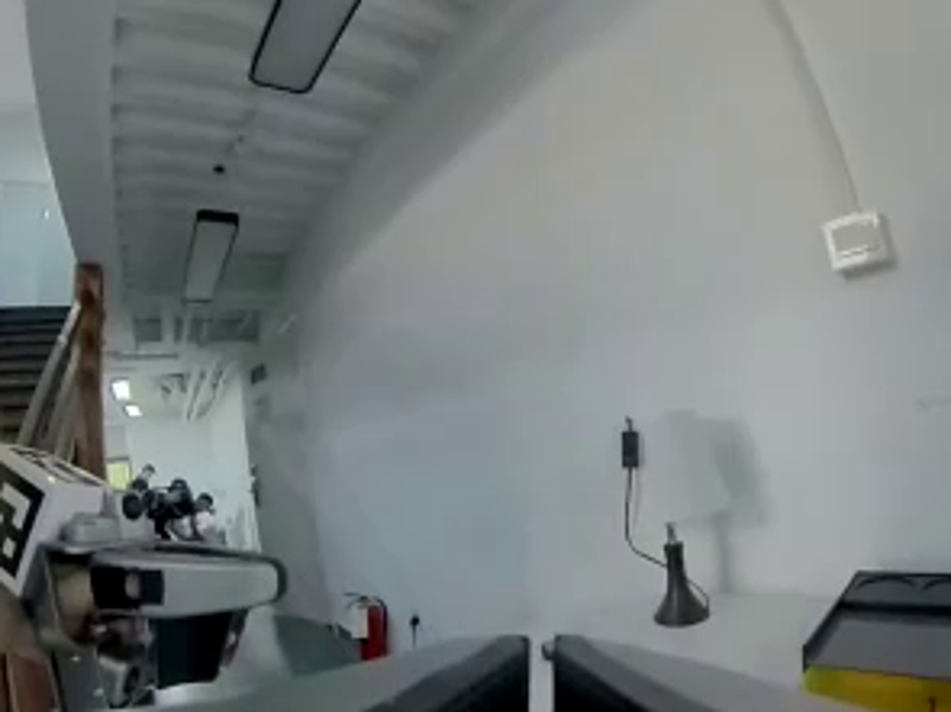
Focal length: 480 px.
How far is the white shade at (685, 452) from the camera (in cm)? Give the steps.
Real size ≈ 17.2 cm
Edge pixels: (685, 413), (685, 520)
Size in the image = 520 - 413 = 107 px
Depth = focal length × real size / size in the image = 480 × 17.2 / 107 = 77.2 cm
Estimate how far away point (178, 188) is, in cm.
204.7
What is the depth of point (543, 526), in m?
1.292
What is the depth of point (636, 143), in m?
1.003
